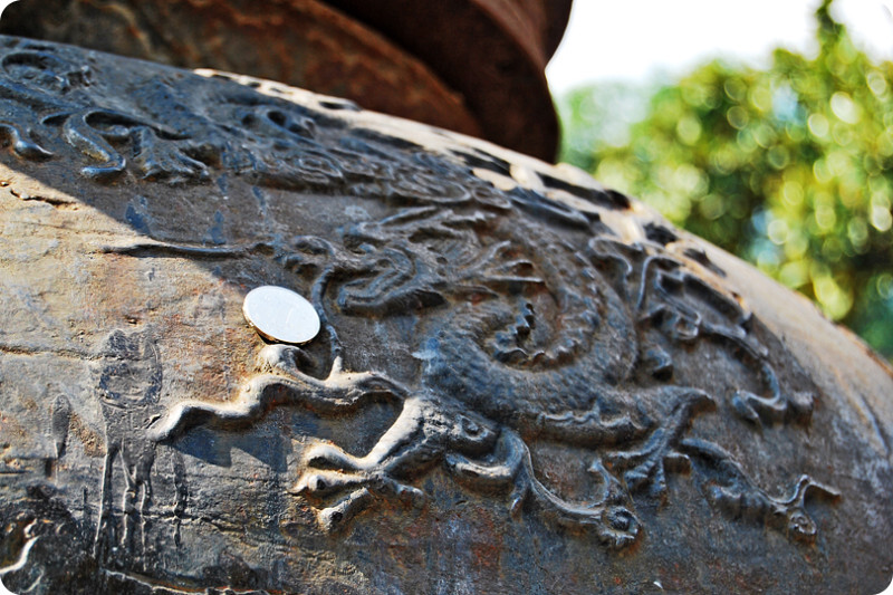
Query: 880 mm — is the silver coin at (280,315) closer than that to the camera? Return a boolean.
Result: True
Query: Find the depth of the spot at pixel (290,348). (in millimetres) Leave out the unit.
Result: 359
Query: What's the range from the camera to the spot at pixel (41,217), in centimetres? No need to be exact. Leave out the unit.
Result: 36
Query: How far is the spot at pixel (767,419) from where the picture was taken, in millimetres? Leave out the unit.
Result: 423
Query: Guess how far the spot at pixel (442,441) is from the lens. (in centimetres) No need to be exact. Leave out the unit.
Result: 36
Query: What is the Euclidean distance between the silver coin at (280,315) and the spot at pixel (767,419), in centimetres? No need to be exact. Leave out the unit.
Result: 16
